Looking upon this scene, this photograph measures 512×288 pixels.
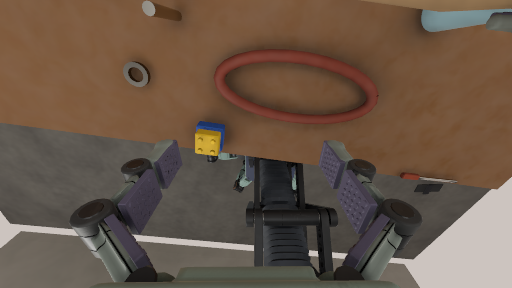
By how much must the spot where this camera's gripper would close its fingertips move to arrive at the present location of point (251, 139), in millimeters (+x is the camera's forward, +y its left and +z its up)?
(304, 7, 17)

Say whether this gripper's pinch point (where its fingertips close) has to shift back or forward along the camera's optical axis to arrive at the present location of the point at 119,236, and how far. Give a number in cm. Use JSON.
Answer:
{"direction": "back", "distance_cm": 7.1}

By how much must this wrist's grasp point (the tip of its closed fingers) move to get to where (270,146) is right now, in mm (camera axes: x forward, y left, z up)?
(314, -40, 0)

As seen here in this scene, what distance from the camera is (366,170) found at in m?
0.10

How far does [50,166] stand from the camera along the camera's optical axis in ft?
4.81

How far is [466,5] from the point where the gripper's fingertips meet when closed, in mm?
202

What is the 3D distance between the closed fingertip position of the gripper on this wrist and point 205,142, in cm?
26.3

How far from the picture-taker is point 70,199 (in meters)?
1.65

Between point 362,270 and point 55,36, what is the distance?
53.6cm

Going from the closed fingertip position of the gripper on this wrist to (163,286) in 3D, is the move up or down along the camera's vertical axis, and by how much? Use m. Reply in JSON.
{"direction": "down", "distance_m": 0.027}

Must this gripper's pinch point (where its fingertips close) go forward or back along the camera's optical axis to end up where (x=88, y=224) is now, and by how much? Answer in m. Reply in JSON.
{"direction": "back", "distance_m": 0.068}

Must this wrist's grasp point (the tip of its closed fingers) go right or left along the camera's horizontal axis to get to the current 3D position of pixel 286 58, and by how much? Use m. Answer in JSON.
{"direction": "right", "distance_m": 0.059}

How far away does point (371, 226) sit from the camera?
74 mm

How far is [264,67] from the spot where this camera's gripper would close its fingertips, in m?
0.27

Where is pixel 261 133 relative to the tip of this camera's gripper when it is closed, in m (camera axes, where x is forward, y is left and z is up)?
(0.296, -0.017, 0.031)

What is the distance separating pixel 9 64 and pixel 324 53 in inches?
23.87

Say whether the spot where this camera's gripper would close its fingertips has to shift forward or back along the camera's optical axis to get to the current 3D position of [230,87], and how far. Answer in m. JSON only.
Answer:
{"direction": "forward", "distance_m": 0.241}

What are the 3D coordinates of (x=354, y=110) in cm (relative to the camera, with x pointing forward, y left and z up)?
(39.4, -21.1, 7.2)

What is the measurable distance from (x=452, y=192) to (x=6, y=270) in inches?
157.32

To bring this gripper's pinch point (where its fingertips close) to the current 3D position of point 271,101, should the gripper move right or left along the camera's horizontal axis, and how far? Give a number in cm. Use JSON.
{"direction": "right", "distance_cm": 3.7}
